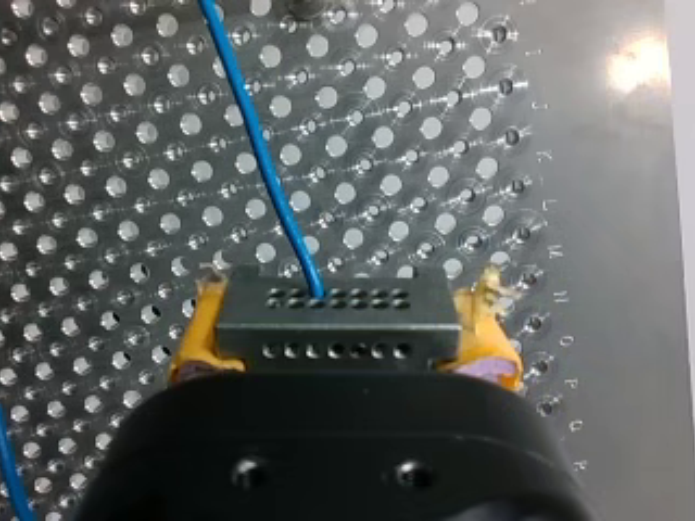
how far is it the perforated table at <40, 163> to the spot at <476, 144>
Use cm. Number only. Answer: 19.3
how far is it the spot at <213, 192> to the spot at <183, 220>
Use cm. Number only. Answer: 1.9
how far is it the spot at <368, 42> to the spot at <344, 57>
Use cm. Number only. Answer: 1.1
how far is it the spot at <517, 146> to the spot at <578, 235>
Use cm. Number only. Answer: 4.6
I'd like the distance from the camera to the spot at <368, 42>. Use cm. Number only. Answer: 26.6
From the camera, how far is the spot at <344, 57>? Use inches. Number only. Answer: 10.6
